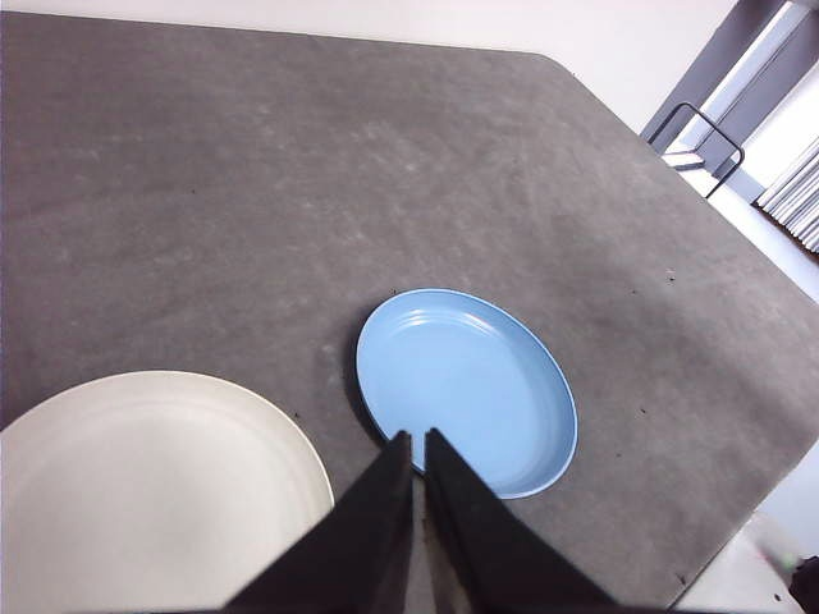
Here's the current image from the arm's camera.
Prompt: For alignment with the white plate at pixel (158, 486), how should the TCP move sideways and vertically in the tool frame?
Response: 16.0 cm left and 15.6 cm down

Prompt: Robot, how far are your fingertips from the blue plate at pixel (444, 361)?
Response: 38.6 cm

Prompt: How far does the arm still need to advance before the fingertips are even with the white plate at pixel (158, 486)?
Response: 19.0 cm

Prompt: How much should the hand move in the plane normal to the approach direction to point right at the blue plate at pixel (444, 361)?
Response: 2.1 cm right and 15.1 cm down

